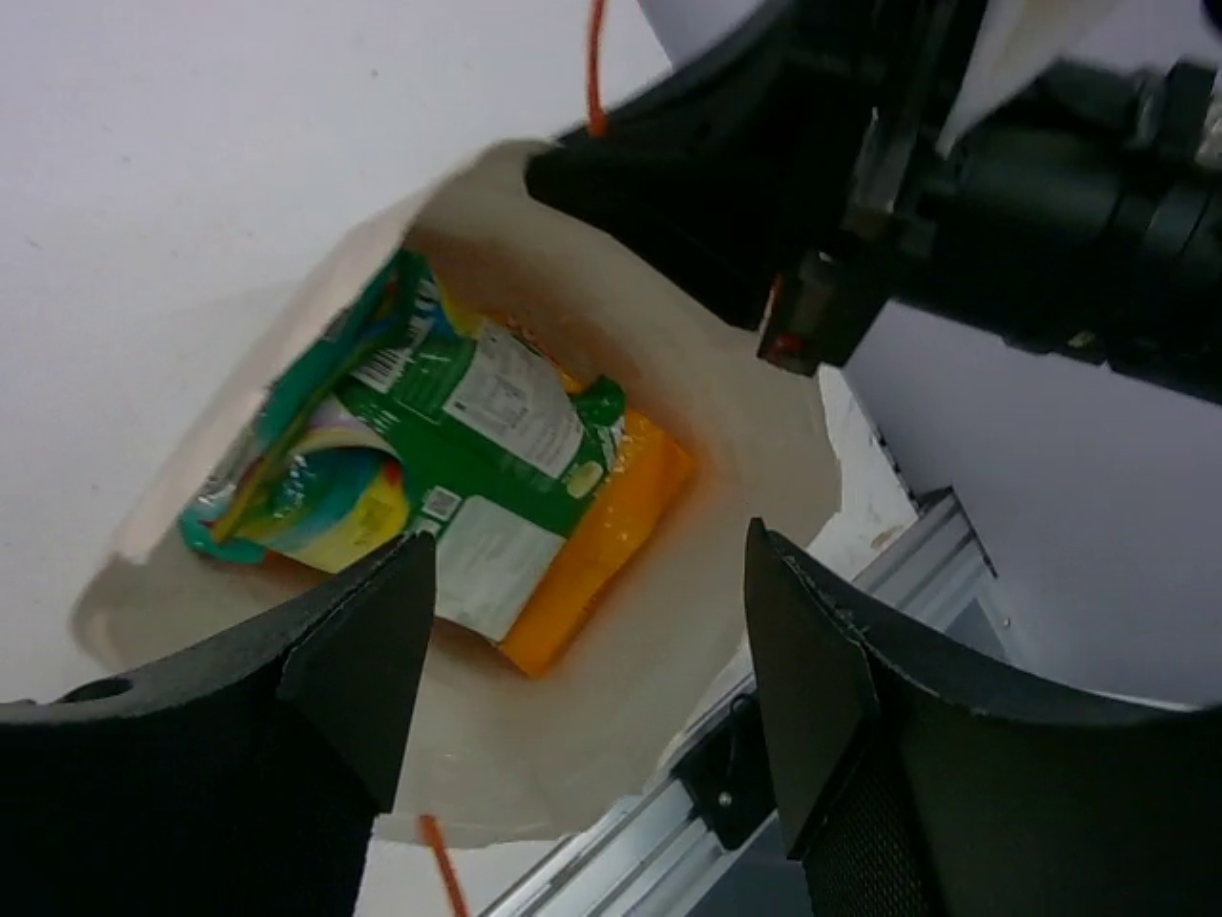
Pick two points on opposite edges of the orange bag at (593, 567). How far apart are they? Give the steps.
Actual span ≈ 12.4 cm
Edge pixels: (534, 676), (667, 433)
Apparent span = √((667 − 534)² + (676 − 433)²) = 277 px
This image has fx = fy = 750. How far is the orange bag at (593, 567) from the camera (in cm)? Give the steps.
Distance = focal length × actual span / apparent span = 750 × 12.4 / 277 = 33.6 cm
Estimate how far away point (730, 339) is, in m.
0.267
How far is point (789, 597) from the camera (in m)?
0.115
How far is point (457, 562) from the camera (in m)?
0.304
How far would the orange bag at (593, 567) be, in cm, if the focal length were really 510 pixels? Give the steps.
Distance = focal length × actual span / apparent span = 510 × 12.4 / 277 = 22.8 cm
